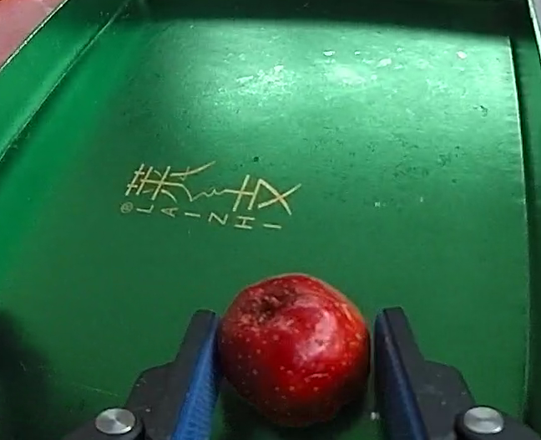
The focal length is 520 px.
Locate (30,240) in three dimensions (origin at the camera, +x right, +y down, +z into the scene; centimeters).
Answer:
(-8.6, 0.8, 17.0)

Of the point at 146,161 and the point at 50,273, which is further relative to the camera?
the point at 146,161

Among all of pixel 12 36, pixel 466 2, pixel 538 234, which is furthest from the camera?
pixel 12 36

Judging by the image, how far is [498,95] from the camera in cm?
18.3

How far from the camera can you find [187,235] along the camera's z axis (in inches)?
6.38

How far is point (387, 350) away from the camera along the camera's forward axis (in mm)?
102

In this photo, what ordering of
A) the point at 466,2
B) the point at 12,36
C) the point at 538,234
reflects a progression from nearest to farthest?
1. the point at 538,234
2. the point at 466,2
3. the point at 12,36

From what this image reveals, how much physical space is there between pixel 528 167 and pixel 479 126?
0.027m

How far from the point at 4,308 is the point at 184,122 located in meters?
0.098

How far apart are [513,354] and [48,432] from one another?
127 millimetres

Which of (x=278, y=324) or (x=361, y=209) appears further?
(x=361, y=209)

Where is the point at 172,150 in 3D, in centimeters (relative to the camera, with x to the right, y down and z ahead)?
(-3.7, -2.5, 18.9)

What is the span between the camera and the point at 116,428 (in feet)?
0.253

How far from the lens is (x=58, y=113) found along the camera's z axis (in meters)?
0.217

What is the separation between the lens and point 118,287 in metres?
0.153

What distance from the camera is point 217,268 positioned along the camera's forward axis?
0.153 metres

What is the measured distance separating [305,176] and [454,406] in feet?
0.337

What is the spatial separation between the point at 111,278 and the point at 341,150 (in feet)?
0.289

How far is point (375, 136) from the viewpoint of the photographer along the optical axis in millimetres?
178

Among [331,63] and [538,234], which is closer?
[538,234]

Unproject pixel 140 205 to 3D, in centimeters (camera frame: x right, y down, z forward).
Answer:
(-4.5, -0.5, 17.3)

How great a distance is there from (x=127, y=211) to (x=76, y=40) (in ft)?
0.403

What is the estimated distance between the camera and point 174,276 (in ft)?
0.502
